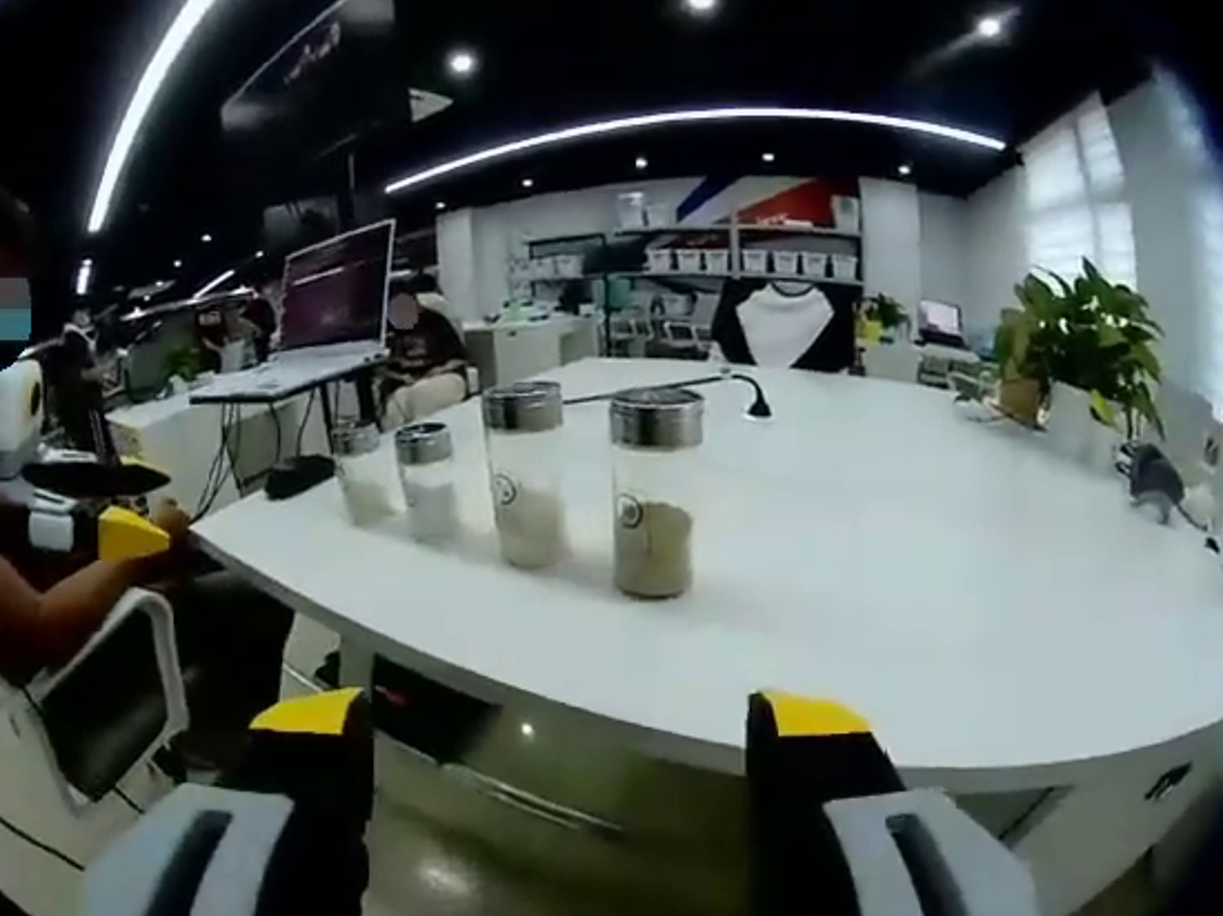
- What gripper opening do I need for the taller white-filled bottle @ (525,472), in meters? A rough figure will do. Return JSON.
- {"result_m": 0.05}
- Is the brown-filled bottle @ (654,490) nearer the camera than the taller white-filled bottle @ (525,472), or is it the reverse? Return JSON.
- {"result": "brown-filled bottle"}
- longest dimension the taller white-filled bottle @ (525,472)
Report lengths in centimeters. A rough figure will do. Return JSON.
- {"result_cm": 13}
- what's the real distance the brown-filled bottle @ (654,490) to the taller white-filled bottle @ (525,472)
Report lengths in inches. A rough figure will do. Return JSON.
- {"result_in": 3}
